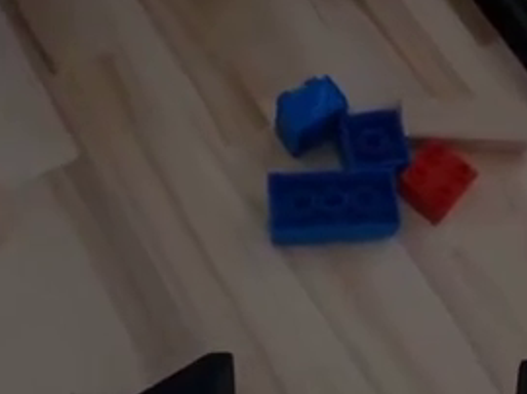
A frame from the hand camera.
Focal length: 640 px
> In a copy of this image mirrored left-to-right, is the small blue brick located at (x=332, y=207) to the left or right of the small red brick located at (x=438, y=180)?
right
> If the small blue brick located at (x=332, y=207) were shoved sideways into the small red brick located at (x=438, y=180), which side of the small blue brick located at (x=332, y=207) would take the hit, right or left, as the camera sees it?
right
